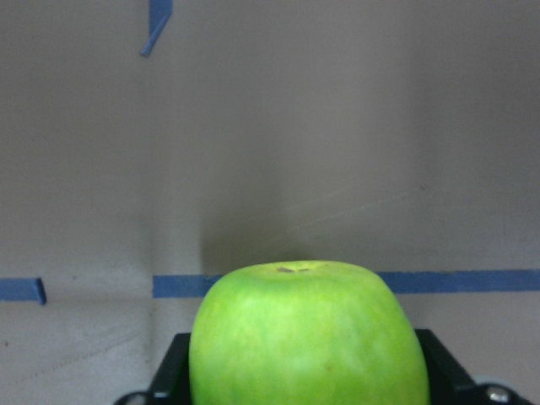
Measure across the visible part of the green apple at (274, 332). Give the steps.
Real size: about 7.4 cm
Endpoints: (191, 332), (414, 332)
Apparent size = 414 - 191 = 223 px
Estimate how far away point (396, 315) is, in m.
0.131
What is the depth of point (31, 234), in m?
0.170
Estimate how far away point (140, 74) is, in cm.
16.8
